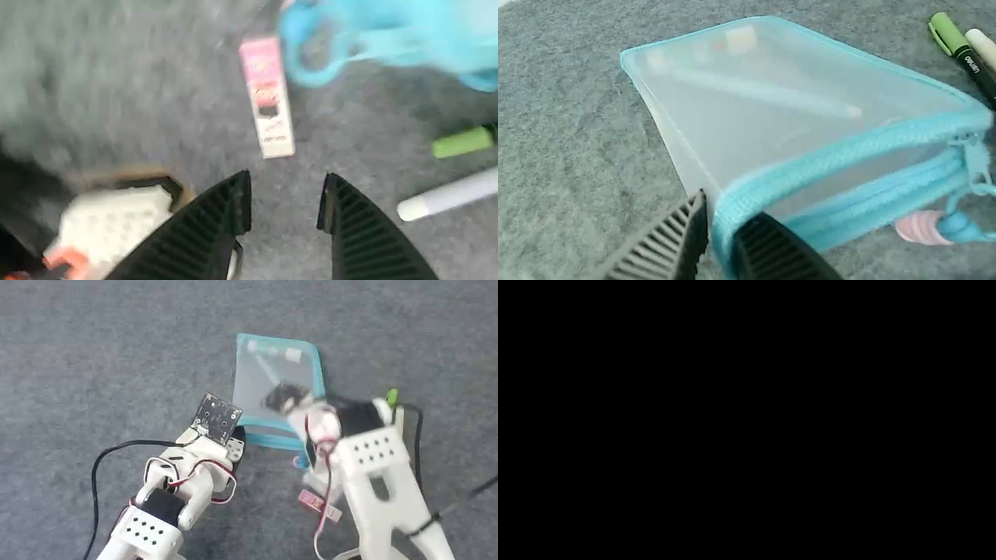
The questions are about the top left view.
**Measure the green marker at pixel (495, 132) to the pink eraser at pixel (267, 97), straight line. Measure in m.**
0.110 meters

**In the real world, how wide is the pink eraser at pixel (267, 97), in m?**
0.017 meters

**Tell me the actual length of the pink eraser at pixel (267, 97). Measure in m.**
0.060 meters

